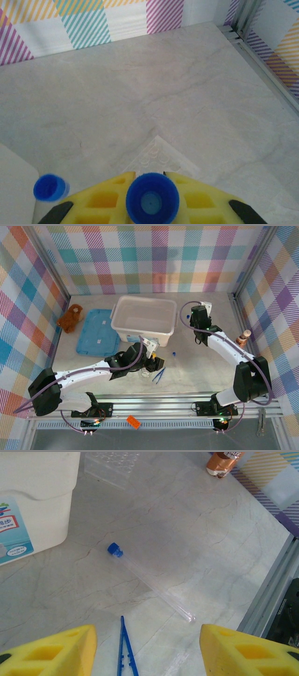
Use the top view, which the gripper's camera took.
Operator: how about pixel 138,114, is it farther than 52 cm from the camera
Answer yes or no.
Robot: No
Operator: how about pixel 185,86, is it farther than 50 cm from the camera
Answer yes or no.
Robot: No
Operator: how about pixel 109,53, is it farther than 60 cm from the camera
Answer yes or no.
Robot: No
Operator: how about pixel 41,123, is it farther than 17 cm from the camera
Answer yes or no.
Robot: Yes
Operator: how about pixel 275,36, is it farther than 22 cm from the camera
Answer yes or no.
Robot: Yes
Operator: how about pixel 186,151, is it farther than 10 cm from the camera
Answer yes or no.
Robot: Yes
